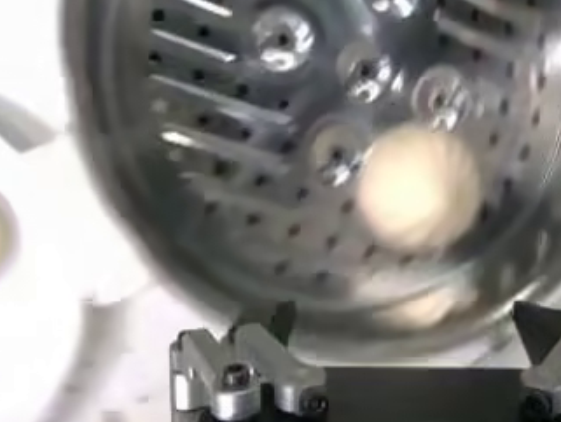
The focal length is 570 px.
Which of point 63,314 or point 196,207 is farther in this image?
point 63,314

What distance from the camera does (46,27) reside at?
45.2cm

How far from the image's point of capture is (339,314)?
0.335 m

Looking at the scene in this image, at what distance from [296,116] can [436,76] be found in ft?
0.294

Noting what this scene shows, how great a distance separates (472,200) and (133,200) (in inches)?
7.00

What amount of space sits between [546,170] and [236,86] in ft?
0.669

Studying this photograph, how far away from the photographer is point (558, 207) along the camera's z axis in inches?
12.96

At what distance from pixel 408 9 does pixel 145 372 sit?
357 millimetres

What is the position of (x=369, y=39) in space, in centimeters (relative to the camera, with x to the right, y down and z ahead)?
(5.3, -10.1, 32.9)

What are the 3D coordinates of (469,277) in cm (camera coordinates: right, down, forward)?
(11.6, 4.1, 34.2)

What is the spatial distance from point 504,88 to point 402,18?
80 millimetres

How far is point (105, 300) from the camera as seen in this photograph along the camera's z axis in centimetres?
29.3

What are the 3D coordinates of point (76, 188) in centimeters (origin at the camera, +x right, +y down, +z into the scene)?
(-8.9, -1.1, 27.4)

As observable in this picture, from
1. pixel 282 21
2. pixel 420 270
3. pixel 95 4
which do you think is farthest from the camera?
pixel 420 270

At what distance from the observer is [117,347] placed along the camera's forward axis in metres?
0.497

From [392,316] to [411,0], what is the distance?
18.7 cm

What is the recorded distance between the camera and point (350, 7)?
1.063ft

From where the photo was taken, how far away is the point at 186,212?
1.097 feet

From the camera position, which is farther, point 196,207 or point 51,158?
point 196,207

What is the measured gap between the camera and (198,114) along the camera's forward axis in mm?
329

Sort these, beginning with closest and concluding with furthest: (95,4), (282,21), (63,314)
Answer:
(95,4) < (282,21) < (63,314)

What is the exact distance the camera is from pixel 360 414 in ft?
0.491
